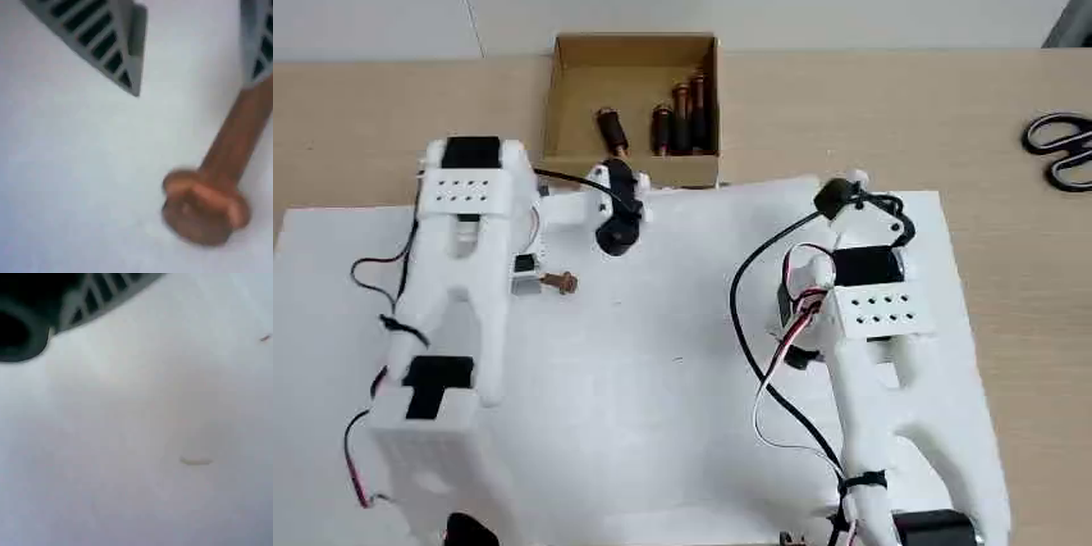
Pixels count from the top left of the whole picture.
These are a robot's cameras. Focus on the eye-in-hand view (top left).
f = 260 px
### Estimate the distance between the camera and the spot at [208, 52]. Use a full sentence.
The depth of the spot at [208, 52] is 13.6cm.

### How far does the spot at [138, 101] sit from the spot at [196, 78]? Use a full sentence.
In the real scene, the spot at [196, 78] and the spot at [138, 101] are separated by 3.5cm, point to point.

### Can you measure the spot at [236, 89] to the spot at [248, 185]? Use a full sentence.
The spot at [236, 89] and the spot at [248, 185] sit about 7.3cm from each other.

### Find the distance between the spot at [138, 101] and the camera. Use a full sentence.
The spot at [138, 101] sits 14.7cm from the camera.

